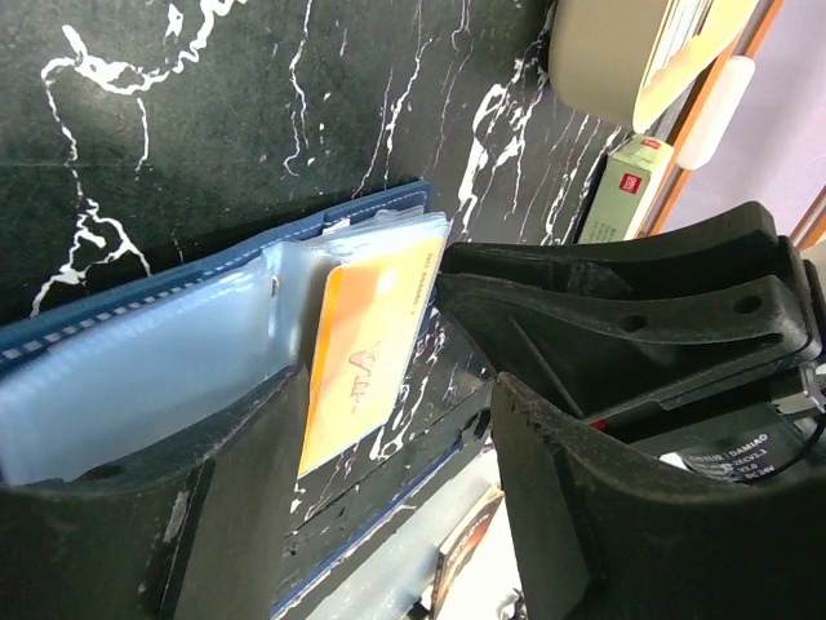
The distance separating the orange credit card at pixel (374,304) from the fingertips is 2.5cm.
